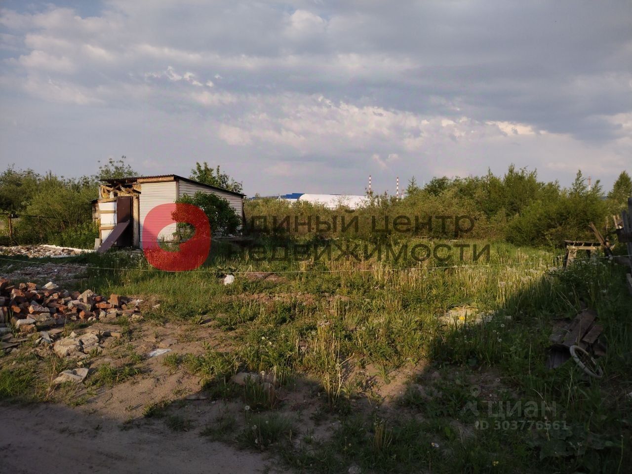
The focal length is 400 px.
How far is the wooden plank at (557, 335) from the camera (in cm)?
446.9
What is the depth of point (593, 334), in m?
4.19
